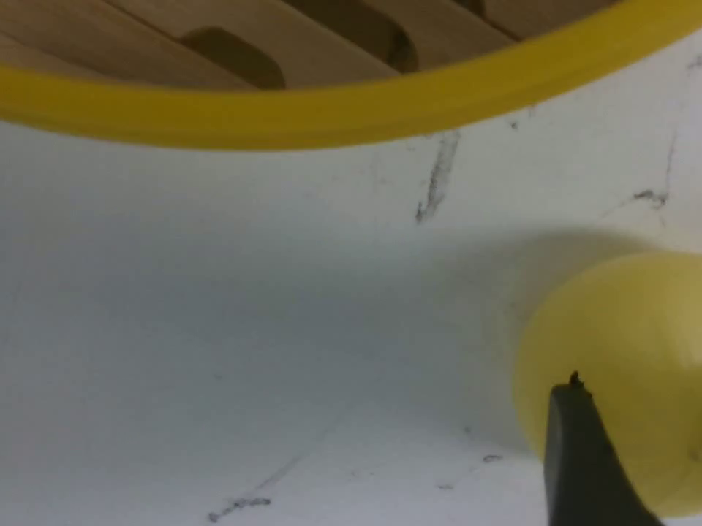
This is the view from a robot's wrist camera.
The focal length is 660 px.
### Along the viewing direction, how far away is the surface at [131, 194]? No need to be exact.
Close to 15 cm.

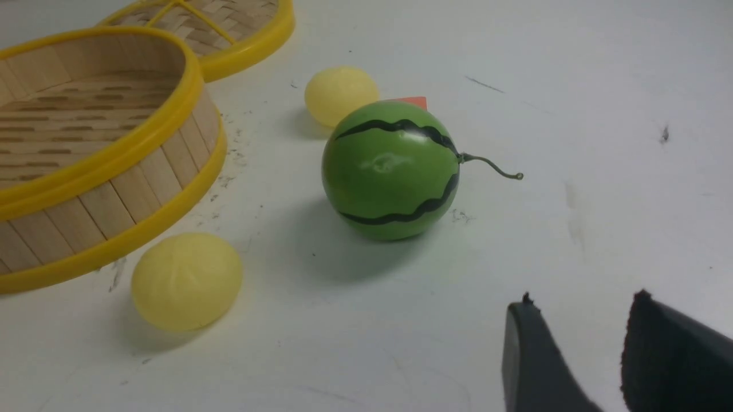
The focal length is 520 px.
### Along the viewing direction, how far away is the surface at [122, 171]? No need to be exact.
Close to 30 cm.

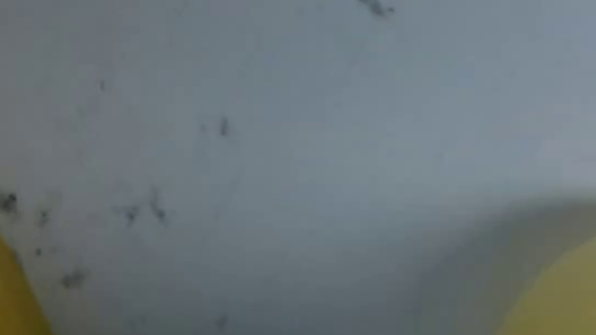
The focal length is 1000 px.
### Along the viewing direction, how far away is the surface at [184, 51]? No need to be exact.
Close to 16 cm.

